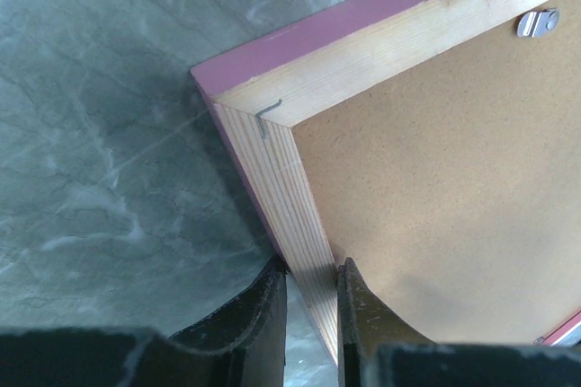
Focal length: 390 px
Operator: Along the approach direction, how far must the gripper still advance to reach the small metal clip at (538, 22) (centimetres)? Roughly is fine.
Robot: 5
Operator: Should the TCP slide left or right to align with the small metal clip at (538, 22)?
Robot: right
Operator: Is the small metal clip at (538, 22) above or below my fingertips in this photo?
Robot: above
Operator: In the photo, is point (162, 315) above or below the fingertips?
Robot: below
